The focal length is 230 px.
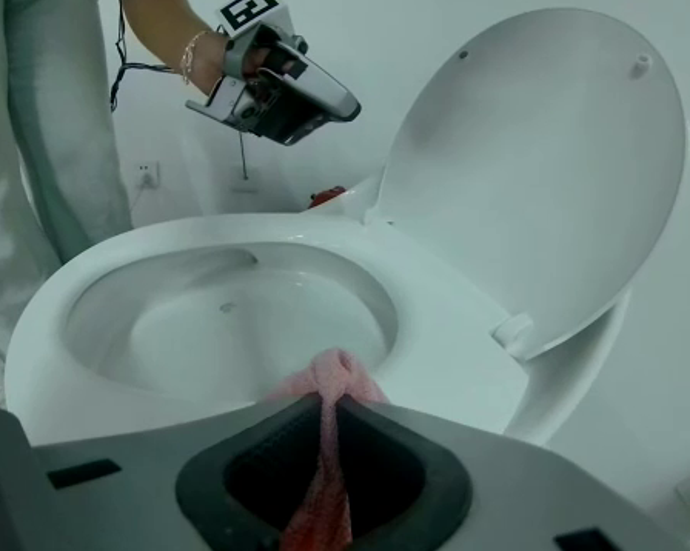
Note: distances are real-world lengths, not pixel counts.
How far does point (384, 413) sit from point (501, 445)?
4.4cm

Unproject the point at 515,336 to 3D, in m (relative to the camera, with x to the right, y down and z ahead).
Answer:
(0.149, 0.052, 0.177)

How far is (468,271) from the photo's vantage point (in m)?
0.248

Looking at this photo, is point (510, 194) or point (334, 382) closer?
point (334, 382)

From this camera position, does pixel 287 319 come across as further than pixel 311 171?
No

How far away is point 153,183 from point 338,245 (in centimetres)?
74.1

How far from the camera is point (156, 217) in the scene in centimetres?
65.8

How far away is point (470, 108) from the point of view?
263 millimetres

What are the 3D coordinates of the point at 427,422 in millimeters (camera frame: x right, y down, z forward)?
(31, 54, 76)

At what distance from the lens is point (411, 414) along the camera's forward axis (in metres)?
0.083

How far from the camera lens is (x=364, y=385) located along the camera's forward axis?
108mm

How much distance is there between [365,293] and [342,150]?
680 millimetres

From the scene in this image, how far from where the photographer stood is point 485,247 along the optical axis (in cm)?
23.6

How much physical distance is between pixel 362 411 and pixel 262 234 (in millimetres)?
272

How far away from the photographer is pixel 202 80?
19.4 cm

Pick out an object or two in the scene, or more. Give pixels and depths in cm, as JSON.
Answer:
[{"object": "pink cloth", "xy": [333, 379], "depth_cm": 10.6}]

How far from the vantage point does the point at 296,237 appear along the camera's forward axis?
0.305m

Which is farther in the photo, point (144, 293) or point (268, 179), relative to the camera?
point (268, 179)
